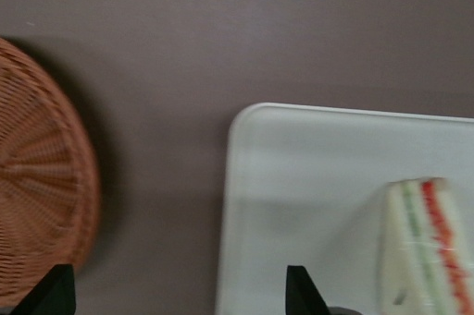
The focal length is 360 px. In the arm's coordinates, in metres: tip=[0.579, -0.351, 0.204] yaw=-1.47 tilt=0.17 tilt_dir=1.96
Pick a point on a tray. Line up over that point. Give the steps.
Tray: pixel (300, 206)
Going straight down, the gripper lands at: (229, 164)
Error right in the image: about 0.070 m
Error up in the image: about -0.041 m
Image right, in the arm's axes = (cos(yaw), sin(yaw)) = (cos(-1.47), sin(-1.47)) = (0.101, -0.995)
Image up, in the arm's axes = (-sin(yaw), cos(yaw)) = (0.995, 0.101)
Move = error right * image right + error up * image up = 0.070 * (0.101, -0.995) + (-0.041) * (0.995, 0.101) = (-0.034, -0.074) m
New position = tip + move = (0.579, -0.351) + (-0.034, -0.074) = (0.545, -0.425) m
Length of the move = sqrt((-0.034)^2 + (-0.074)^2) = 0.081 m
Already lined up (within 0.02 m)? 0.081 >= 0.02, so no
